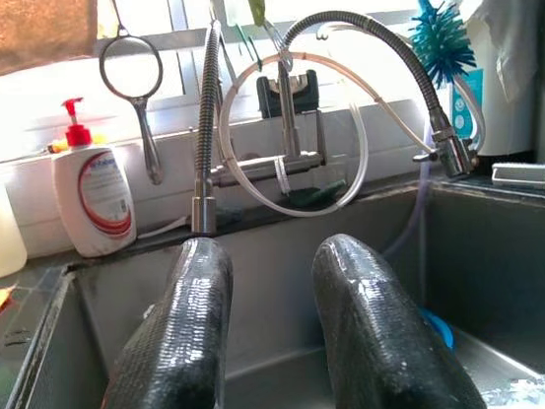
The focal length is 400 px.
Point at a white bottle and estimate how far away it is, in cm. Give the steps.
Location: (92, 191)
Opposite edges: (69, 100), (107, 253)
Size in the image = sqrt((107 - 69)^2 + (253 - 100)^2) = 158 px
Physical size: about 18.8 cm
Depth = focal length * physical size / size in the image = 400 * 18.8 / 158 = 47.6 cm
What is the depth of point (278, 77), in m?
0.530
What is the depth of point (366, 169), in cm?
59.4
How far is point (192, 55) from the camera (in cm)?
55.7
